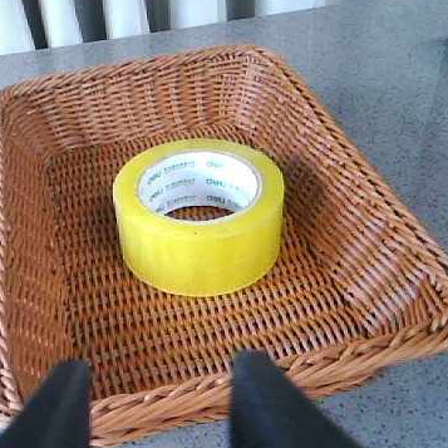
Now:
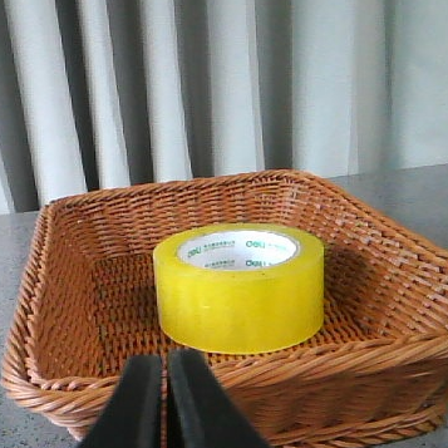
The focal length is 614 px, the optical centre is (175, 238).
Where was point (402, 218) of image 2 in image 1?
[366, 81]
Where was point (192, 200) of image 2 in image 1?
[149, 83]
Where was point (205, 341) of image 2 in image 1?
[167, 284]
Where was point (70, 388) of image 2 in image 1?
hidden
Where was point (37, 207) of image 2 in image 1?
out of view
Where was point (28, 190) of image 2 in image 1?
out of view
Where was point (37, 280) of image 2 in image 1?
out of view
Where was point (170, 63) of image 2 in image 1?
out of view
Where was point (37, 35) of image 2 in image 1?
out of view
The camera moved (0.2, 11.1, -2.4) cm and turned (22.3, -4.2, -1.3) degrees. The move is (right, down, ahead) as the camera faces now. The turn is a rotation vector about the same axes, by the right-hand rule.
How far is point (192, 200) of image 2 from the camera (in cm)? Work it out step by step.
Same point in image 1: (149, 83)
Lens distortion: small
Corrected for the turn = (149, 83) rotated by (-22.3, 4.2, 1.3) degrees = (195, 326)
Shift in y = 326 - 200 = 126 px
Pixels from centre = 326 - 238 = 88 px
Depth = (focal length * move down - pixels from centre * move ahead) / shift = (614 * 11.1 - 88 * (-2.4)) / 126 = (6815.4 - (-211.2)) / 126 = 7026.6 / 126 = 55.8 cm
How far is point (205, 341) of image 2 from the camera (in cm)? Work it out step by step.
Same point in image 1: (167, 284)
Lens distortion: small
Corrected for the turn = (167, 284) rotated by (-22.3, 4.2, 1.3) degrees = (210, 546)
Shift in y = 546 - 341 = 205 px
Pixels from centre = 546 - 238 = 308 px
Depth = (focal length * move down - pixels from centre * move ahead) / shift = (614 * 11.1 - 308 * (-2.4)) / 205 = (6815.4 - (-739.2)) / 205 = 7554.6 / 205 = 36.9 cm
